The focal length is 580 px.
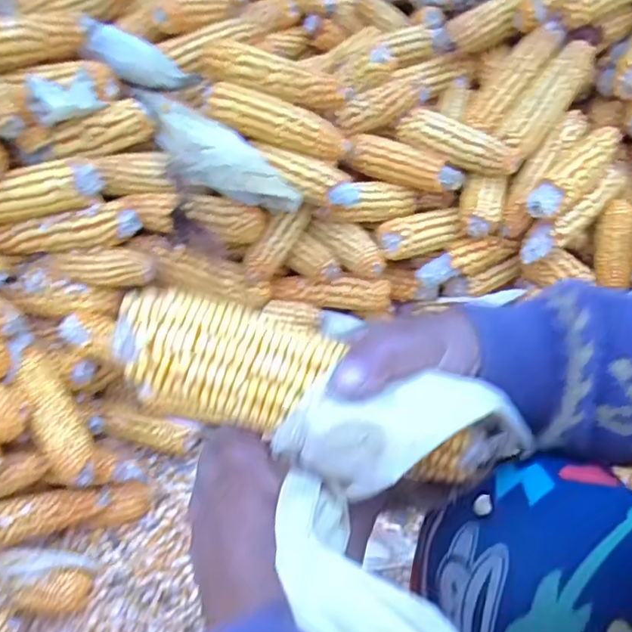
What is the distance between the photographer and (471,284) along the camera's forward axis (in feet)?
2.535

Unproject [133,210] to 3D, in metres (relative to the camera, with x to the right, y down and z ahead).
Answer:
(-0.205, -0.118, 0.654)

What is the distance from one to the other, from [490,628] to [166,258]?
539 millimetres

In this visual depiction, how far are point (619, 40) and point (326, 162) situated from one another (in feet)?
1.396

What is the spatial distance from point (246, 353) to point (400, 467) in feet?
0.268

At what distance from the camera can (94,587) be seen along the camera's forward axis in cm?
60.5

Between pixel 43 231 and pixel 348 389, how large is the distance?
0.507 meters

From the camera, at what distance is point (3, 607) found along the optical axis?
0.566 meters

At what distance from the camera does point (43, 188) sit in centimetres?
60.0

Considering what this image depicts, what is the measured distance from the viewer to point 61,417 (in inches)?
23.71

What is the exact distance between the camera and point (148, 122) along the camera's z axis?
65.2 centimetres

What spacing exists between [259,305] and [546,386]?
0.492m

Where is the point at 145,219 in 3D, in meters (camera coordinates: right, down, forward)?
(-0.192, -0.108, 0.655)

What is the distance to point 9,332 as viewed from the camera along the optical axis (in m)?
0.604

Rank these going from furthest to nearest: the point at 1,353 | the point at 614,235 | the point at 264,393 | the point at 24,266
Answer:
1. the point at 614,235
2. the point at 24,266
3. the point at 1,353
4. the point at 264,393

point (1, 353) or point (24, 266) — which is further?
point (24, 266)

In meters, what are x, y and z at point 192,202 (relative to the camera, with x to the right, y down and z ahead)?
(-0.140, -0.128, 0.659)

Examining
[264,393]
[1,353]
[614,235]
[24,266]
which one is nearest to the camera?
[264,393]

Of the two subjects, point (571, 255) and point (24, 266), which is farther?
point (571, 255)

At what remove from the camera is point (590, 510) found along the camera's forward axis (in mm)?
260

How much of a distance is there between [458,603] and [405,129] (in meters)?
0.620

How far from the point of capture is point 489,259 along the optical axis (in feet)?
2.470

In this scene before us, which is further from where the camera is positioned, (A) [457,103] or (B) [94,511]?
(A) [457,103]
